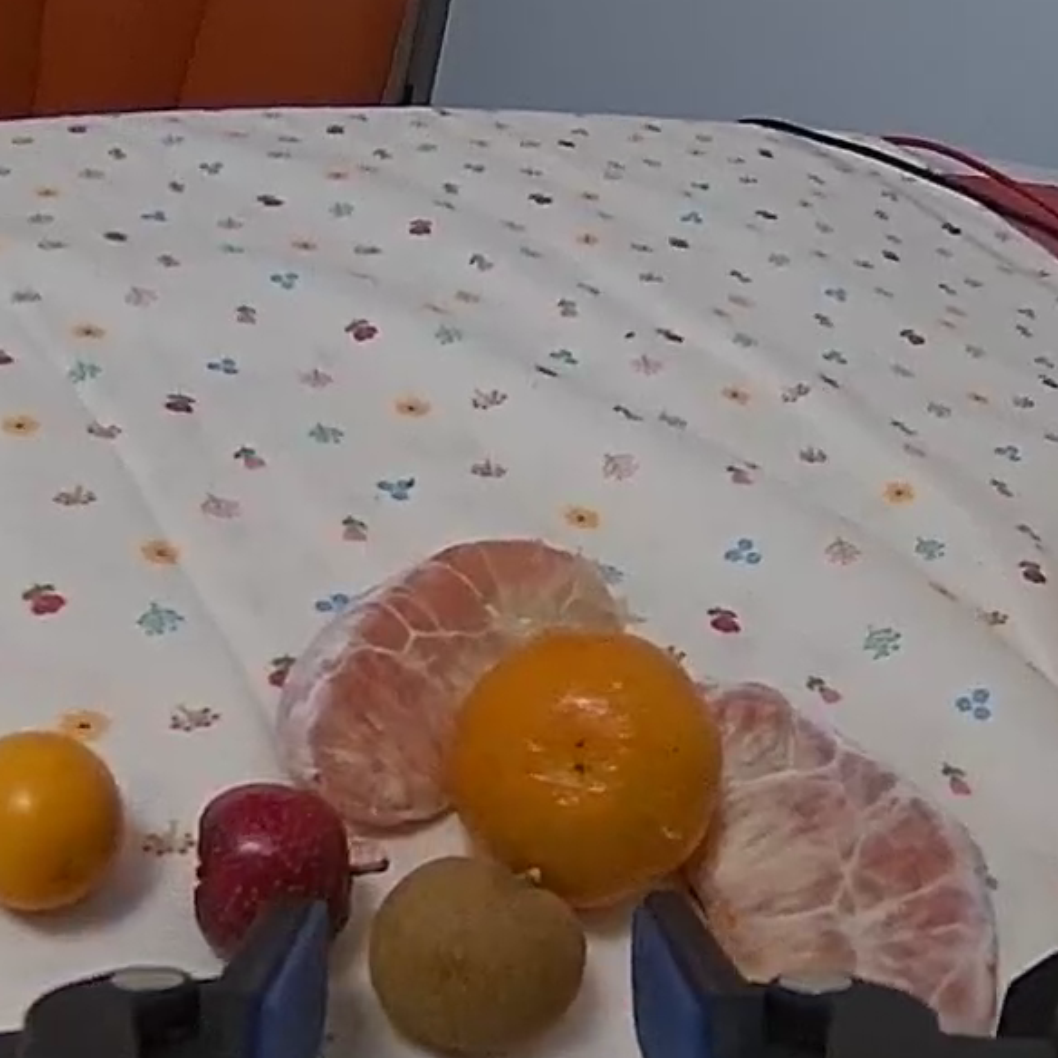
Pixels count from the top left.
Moving the brown fruit located at (479, 959) over to the small orange fruit located at (35, 819) requires a horizontal shift in the frame to the left.
If the robot picked up the larger orange located at (589, 754), it would carry it to the small orange fruit located at (35, 819) by moving it to the left in the frame.
Sliding the larger orange located at (589, 754) over to the brown fruit located at (479, 959) would move it in the image in this vertical direction: down.
